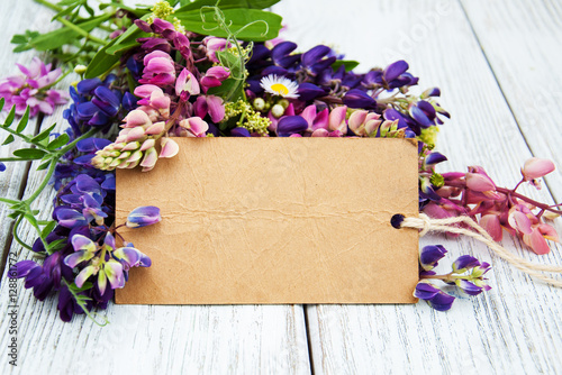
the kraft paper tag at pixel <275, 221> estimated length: 13.0 cm
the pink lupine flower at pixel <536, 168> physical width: 1.0 cm
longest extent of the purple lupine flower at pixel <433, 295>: 1.7 cm
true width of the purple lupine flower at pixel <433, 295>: 0.8 cm
